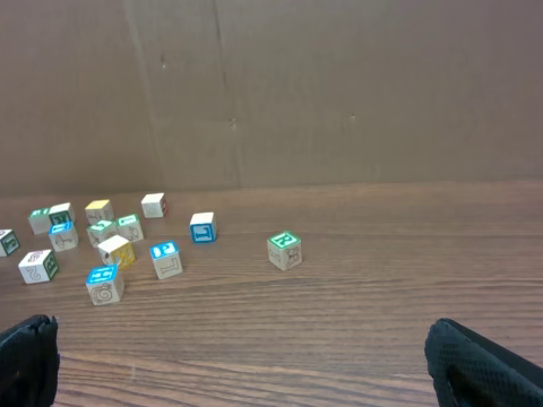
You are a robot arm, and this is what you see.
> If the blue-faced cube located at (105, 284) were mistakenly moved to exactly where the green-faced cube located at (284, 243) is, would it shift to the right or left?
right
> Suppose the green-faced cube located at (284, 243) is rotated so it points at the blue-faced cube located at (105, 284). Does it then point right or left in the camera's view?
left
